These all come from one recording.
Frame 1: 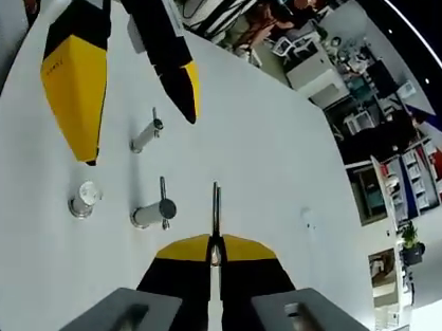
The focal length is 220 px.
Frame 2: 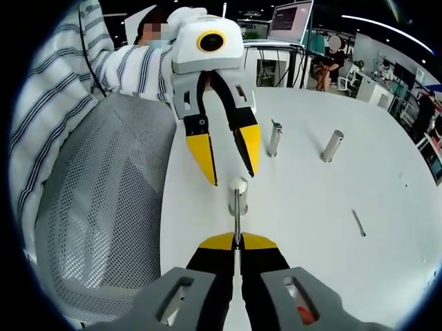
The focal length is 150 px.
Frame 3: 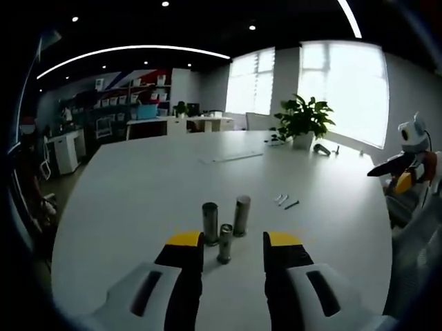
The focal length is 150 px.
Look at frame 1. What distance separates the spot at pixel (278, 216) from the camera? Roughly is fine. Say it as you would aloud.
forty-three centimetres

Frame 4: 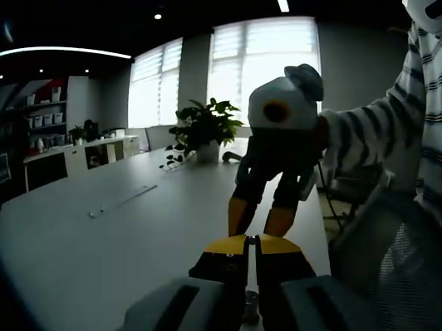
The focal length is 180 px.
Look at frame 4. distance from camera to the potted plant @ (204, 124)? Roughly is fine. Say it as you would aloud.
ninety-three centimetres

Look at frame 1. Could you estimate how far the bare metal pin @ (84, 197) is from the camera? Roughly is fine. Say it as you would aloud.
fifteen centimetres

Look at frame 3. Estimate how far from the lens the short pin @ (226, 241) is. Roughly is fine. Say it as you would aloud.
fourteen centimetres

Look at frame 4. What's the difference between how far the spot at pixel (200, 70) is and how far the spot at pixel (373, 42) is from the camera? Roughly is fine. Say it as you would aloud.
one hundred thirty-seven centimetres

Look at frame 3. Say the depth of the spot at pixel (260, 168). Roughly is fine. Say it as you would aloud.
forty-eight centimetres

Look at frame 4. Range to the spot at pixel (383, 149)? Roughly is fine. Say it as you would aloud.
twenty centimetres

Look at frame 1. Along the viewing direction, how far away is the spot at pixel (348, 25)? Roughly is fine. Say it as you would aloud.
four hundred twenty-one centimetres

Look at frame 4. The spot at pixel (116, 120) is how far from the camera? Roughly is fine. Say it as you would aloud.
four hundred twelve centimetres

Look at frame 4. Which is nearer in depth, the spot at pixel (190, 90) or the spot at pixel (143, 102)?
the spot at pixel (190, 90)

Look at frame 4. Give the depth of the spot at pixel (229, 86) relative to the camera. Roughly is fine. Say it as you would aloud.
two hundred fifty-nine centimetres

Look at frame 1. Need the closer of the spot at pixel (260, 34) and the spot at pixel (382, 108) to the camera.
the spot at pixel (260, 34)

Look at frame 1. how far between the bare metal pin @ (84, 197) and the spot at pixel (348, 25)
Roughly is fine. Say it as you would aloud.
six hundred thirty-seven centimetres

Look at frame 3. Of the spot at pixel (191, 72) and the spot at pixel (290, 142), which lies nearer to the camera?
the spot at pixel (290, 142)

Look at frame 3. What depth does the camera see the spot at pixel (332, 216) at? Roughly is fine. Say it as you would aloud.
twenty-five centimetres

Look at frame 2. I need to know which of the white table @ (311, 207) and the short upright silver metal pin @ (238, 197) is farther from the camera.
the white table

